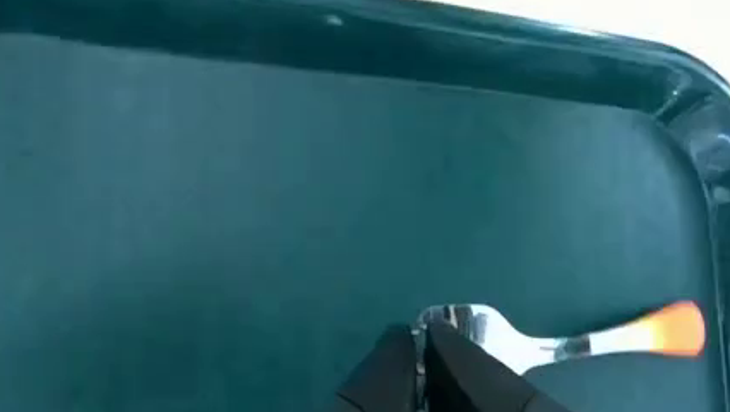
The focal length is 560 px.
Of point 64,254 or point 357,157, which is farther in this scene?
point 357,157

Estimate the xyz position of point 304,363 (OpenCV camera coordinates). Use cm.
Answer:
(-2.0, 5.3, 18.3)

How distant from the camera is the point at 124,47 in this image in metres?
0.182

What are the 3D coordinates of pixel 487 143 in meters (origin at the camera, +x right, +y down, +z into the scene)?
(0.047, -0.024, 0.218)

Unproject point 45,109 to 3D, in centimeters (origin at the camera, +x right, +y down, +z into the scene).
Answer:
(-9.9, -3.0, 17.4)

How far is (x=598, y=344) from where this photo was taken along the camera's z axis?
0.700 ft

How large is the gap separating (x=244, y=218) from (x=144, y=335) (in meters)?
0.048

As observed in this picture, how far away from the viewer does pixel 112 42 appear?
0.181m

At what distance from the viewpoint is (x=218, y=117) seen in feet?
0.622

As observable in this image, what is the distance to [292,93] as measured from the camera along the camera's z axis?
19.9 cm

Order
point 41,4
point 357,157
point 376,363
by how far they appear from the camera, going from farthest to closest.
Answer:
point 357,157 > point 41,4 > point 376,363

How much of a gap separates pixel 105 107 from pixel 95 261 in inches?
1.94

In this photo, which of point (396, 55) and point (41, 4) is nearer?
point (41, 4)

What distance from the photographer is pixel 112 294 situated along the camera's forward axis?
0.169m

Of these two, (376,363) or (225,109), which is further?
(225,109)

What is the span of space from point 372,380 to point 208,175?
126mm

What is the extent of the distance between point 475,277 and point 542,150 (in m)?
0.060

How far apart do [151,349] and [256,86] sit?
94 millimetres

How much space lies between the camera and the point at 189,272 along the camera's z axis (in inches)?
6.99

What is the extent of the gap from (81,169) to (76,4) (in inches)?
1.90

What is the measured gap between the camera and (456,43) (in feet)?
0.661

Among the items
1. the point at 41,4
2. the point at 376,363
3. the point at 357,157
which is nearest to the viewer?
the point at 376,363

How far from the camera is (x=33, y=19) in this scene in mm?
169
